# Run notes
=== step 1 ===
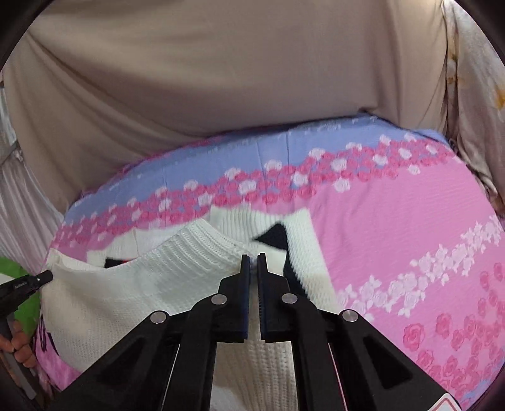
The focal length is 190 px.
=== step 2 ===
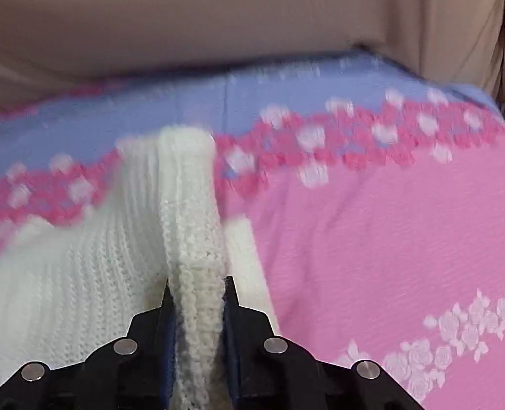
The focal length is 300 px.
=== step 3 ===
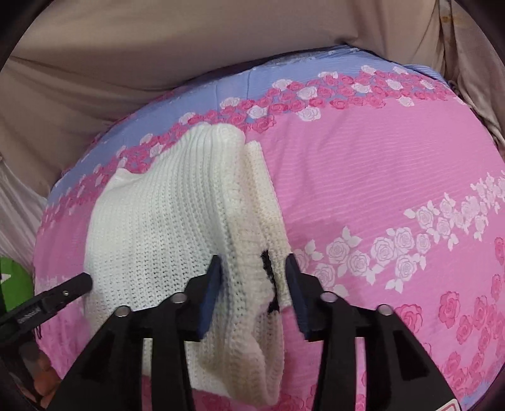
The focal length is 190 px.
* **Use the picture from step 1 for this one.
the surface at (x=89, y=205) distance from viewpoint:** 54.6 cm
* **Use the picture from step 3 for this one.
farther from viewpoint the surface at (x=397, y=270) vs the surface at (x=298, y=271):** the surface at (x=397, y=270)
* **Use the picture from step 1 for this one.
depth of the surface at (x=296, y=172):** 38.7 cm
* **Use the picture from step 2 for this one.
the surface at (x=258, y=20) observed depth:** 39.7 cm
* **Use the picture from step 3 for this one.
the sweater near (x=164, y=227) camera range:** 14.7 cm
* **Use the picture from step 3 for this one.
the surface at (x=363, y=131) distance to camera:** 21.5 cm
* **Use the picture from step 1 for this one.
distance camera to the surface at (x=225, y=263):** 14.5 cm
